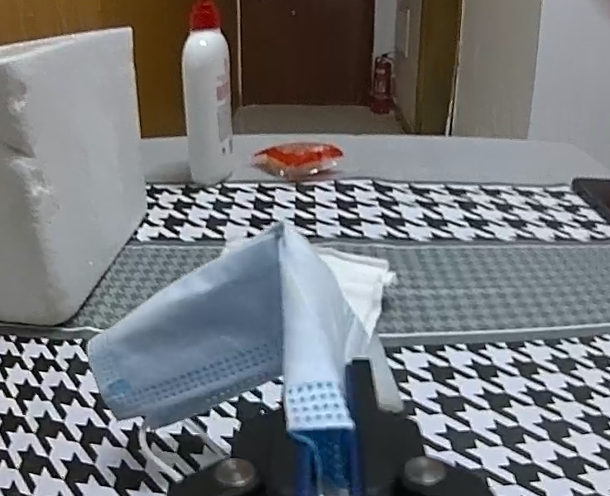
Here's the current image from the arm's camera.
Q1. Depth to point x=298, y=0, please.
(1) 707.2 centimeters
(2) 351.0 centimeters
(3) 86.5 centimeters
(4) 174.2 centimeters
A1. (2)

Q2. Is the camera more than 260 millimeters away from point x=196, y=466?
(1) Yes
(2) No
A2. (2)

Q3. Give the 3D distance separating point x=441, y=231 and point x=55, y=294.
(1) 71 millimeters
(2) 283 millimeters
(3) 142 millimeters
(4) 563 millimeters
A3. (2)

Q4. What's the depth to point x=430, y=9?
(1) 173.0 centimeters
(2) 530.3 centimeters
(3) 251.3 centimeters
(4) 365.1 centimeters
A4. (3)

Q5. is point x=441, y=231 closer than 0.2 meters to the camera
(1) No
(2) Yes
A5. (1)

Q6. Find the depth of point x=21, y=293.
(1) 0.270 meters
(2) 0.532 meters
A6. (1)

